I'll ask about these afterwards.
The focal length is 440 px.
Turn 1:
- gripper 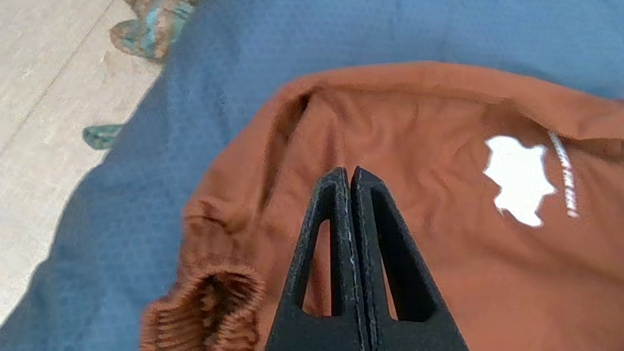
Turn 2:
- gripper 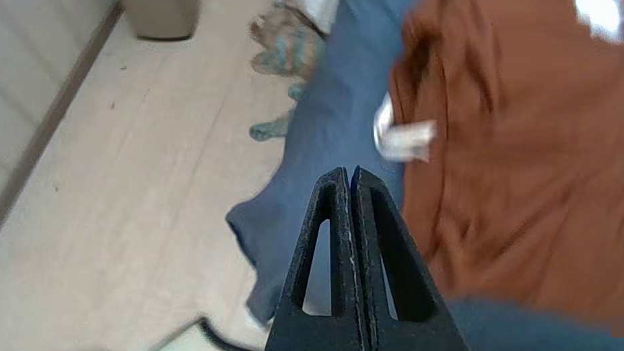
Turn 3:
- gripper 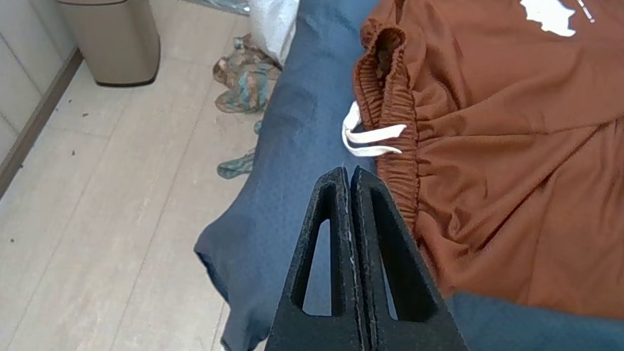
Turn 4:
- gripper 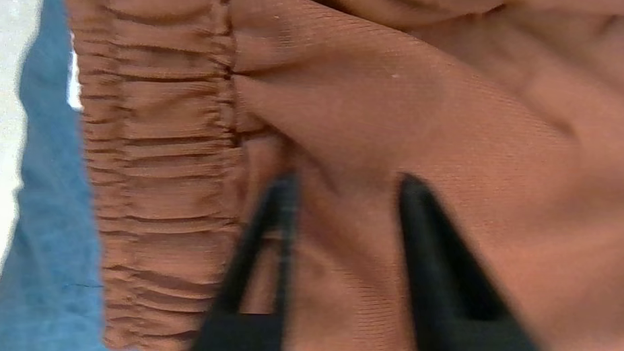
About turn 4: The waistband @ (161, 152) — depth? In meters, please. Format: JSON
{"answer_m": 0.162}
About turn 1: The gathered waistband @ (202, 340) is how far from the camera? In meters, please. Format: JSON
{"answer_m": 0.218}
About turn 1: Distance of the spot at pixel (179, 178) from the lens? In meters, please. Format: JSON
{"answer_m": 0.275}
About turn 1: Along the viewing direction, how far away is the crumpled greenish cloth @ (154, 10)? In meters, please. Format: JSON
{"answer_m": 0.898}
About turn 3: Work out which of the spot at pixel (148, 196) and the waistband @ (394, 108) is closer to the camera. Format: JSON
{"answer": "waistband @ (394, 108)"}
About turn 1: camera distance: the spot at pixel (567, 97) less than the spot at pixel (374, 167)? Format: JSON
{"answer": false}
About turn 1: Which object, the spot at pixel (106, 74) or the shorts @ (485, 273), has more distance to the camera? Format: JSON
{"answer": "spot at pixel (106, 74)"}
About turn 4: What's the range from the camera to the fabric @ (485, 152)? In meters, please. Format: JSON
{"answer_m": 0.171}
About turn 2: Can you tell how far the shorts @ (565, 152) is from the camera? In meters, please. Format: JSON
{"answer_m": 0.449}
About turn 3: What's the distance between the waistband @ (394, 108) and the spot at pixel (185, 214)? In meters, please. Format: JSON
{"answer_m": 0.742}
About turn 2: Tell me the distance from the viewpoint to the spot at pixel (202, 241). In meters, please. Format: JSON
{"answer_m": 1.026}
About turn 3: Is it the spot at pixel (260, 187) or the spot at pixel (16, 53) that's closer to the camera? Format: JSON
{"answer": "spot at pixel (260, 187)"}
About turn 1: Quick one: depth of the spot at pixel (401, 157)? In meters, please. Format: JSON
{"answer_m": 0.295}
